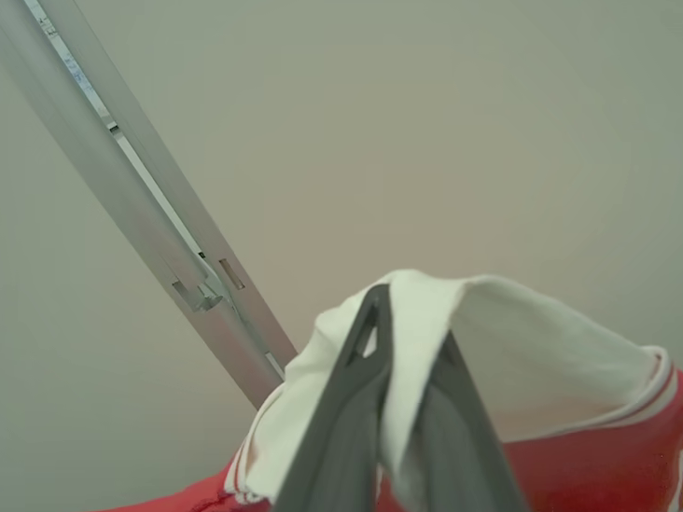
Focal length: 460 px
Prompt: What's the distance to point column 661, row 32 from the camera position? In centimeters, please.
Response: Approx. 32.4 centimeters

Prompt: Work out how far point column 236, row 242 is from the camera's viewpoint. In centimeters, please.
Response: Approx. 44.6 centimeters

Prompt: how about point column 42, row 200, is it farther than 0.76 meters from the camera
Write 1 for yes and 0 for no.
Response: 0

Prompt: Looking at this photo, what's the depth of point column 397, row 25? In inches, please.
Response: Approx. 13.8 inches

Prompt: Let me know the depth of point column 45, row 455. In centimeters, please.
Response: Approx. 58.1 centimeters

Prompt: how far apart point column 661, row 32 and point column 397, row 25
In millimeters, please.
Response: Approx. 200 millimeters

